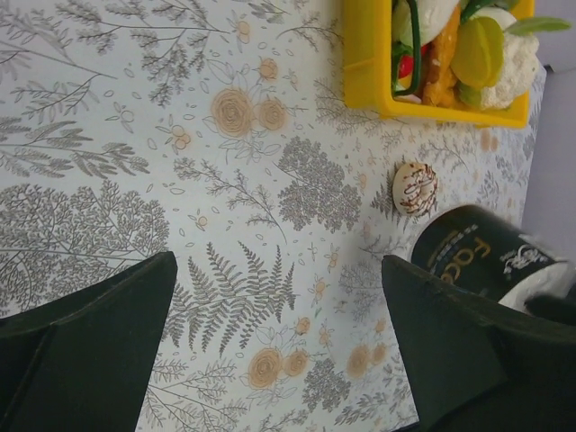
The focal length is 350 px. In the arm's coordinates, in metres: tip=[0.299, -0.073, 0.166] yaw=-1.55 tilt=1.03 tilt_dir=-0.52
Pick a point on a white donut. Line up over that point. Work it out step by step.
White donut: pixel (415, 188)
Going straight down, the gripper lands at: (151, 235)
Error right in the image ≈ 0.298 m
Error up in the image ≈ 0.042 m
Image right, in the arm's axes = (cos(yaw), sin(yaw)) = (cos(-1.55), sin(-1.55)) = (0.021, -1.000)
Image up, in the arm's axes = (-sin(yaw), cos(yaw)) = (1.000, 0.021)
Move = error right × image right + error up × image up = 0.298 × (0.021, -1.000) + 0.042 × (1.000, 0.021) = (0.048, -0.297) m
Goal = tip + move = (0.299, -0.073) + (0.048, -0.297) = (0.347, -0.370) m
Distance to move = √(0.048² + (-0.297)²) = 0.301 m
Lined up before moving (within 0.02 m)? 0.301 ≥ 0.02, so no
